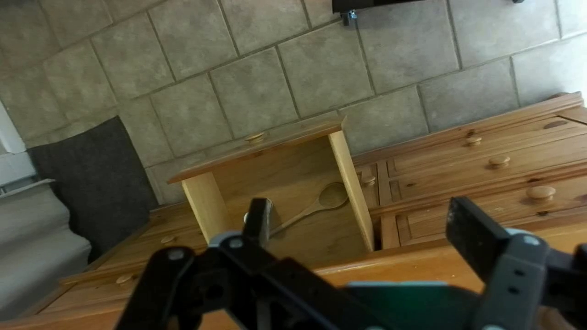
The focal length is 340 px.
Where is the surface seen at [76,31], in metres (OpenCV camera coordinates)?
(-0.958, -0.595, 1.474)

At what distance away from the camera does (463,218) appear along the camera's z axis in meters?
0.144

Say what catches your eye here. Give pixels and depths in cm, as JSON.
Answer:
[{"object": "drawer", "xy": [353, 188], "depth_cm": 64.7}]

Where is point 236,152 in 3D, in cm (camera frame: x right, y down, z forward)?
(-12.8, -3.1, 73.0)

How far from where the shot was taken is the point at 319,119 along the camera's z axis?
136.1 centimetres

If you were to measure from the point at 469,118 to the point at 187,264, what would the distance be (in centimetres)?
133.2

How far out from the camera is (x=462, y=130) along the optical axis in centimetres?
118.5

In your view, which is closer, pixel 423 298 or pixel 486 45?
pixel 423 298

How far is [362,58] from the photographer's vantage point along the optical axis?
1258 mm

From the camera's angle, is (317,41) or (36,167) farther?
(36,167)

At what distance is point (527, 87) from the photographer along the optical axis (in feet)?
3.834

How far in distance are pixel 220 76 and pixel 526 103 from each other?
115.6 centimetres

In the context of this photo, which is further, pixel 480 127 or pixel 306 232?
pixel 480 127

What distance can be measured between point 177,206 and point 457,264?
4.407ft

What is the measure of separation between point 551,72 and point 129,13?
1.610m

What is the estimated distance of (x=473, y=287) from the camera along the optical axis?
50.6 cm

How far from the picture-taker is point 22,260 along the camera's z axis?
145.4 cm

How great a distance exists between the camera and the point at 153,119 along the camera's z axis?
5.003 feet
